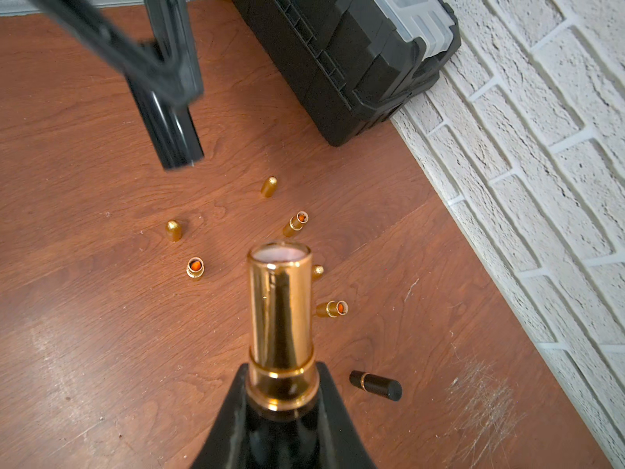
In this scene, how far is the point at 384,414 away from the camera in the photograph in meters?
0.382

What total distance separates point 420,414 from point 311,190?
35.1 cm

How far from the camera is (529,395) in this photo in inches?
19.59

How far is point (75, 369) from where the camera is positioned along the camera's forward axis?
0.833 feet

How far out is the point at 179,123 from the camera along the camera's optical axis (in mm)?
119

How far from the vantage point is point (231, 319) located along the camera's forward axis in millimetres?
331

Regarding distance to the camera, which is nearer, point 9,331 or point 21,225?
point 9,331

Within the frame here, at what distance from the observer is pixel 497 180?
504 millimetres

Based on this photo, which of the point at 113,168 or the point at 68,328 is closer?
the point at 68,328

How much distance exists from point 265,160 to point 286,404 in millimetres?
387

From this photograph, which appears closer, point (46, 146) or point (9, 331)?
point (9, 331)

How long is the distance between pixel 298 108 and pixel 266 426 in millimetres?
483

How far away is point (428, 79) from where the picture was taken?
0.452m

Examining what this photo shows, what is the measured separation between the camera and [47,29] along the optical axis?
1.088ft

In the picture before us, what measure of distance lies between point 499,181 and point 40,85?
72.1 cm

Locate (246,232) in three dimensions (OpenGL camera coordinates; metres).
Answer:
(-0.097, 0.003, -0.370)

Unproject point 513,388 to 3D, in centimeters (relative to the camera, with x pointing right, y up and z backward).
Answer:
(33.7, -24.2, -48.7)
